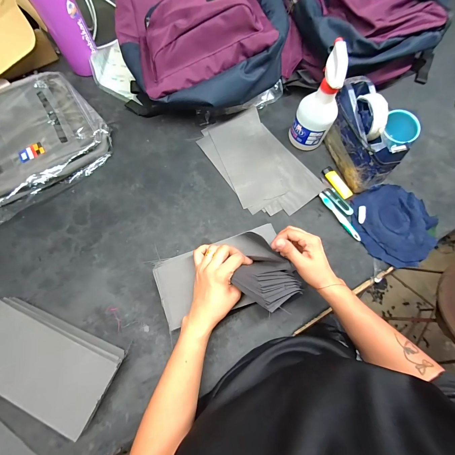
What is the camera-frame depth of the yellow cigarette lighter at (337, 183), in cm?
51.1
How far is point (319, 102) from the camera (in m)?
0.428
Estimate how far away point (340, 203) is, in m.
0.498
